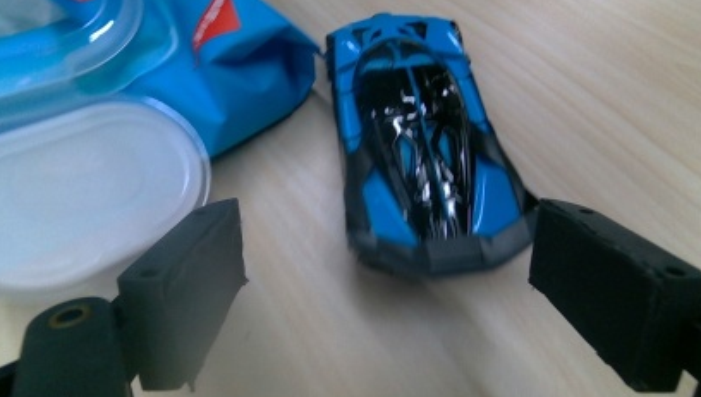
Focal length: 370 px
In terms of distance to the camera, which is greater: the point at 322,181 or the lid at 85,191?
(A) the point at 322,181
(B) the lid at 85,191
(A)
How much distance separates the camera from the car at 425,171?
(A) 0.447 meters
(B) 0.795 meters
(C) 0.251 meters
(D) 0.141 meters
(D)
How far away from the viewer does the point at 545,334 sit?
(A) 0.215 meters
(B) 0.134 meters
(B)
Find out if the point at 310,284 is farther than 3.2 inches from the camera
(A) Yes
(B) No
(A)
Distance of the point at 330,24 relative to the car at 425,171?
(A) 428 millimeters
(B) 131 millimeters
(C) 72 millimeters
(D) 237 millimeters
(B)
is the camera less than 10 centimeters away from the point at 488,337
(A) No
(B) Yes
(A)
